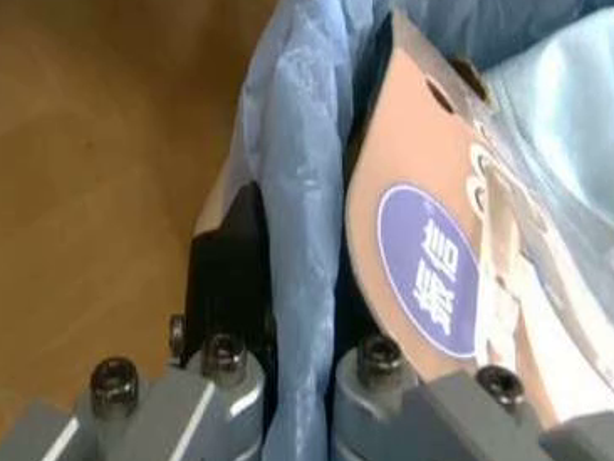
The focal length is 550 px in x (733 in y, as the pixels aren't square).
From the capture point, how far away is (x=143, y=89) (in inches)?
39.70

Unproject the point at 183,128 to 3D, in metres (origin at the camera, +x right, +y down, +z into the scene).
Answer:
(-0.241, -0.149, 1.034)

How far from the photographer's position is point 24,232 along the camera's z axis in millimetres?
781

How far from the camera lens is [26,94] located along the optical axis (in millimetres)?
858

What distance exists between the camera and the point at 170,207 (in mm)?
954

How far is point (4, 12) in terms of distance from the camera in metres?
0.887

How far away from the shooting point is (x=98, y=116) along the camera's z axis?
929 millimetres

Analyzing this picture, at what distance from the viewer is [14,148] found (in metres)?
0.815

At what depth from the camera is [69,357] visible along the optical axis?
759 millimetres

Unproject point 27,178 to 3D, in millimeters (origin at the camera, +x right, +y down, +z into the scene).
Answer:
(-446, -62, 812)

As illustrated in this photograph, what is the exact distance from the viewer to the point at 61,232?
81.6cm

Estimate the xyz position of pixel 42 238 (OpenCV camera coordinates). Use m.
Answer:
(-0.410, 0.010, 0.793)
